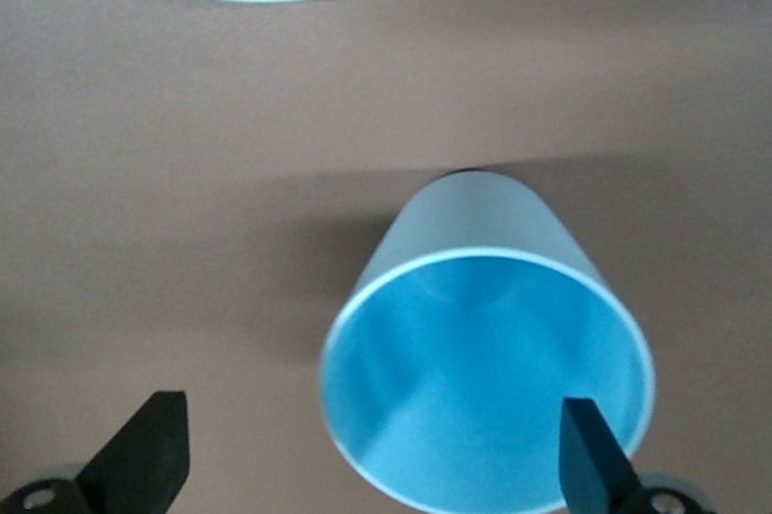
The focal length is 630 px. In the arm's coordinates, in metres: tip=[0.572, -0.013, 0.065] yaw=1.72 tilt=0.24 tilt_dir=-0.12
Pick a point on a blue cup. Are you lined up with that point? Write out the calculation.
Blue cup: pixel (477, 322)
Spot straight below the gripper: (375, 430)
Error right in the picture ≈ 0.028 m
Error up in the picture ≈ -0.006 m (as if seen from straight overhead; perspective puts the point's pixel above the landing spot)
Picture right, in the arm's axes = (cos(yaw), sin(yaw)) = (cos(1.72), sin(1.72)) = (-0.149, 0.989)
Picture up, in the arm's axes = (-sin(yaw), cos(yaw)) = (-0.989, -0.149)
Move = error right × picture right + error up × picture up = 0.028 × (-0.149, 0.989) + (-0.006) × (-0.989, -0.149) = (0.002, 0.029) m
Target = tip + move = (0.572, -0.013) + (0.002, 0.029) = (0.574, 0.016) m
Length of the move = √(0.002² + 0.029²) = 0.029 m
Lined up (within 0.02 m)? 0.029 ≥ 0.02, so no
